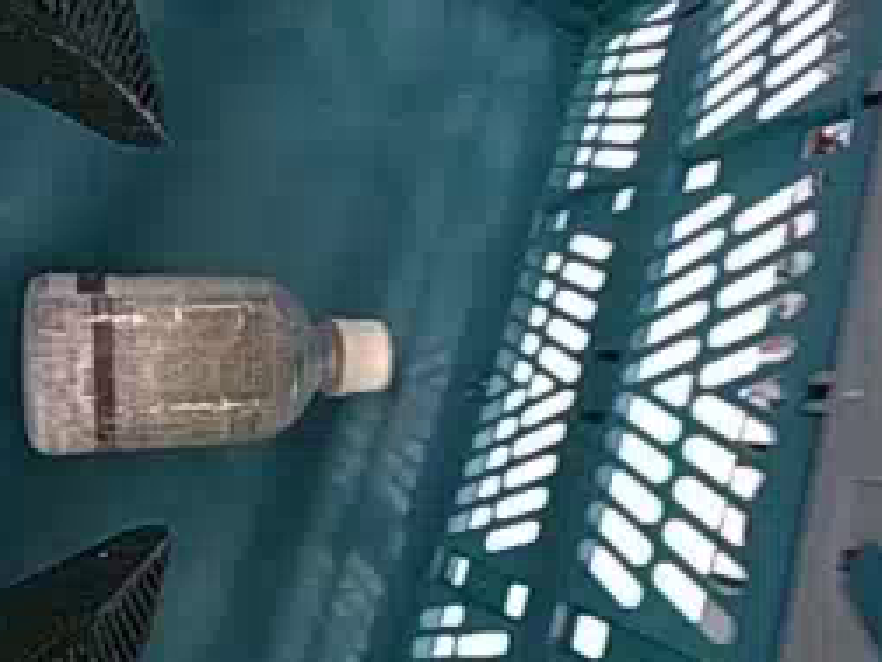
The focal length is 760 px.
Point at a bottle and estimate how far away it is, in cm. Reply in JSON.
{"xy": [173, 362], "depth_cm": 24.9}
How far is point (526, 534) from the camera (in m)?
0.30
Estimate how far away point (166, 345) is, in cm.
24.8
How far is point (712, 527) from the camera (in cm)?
22.3
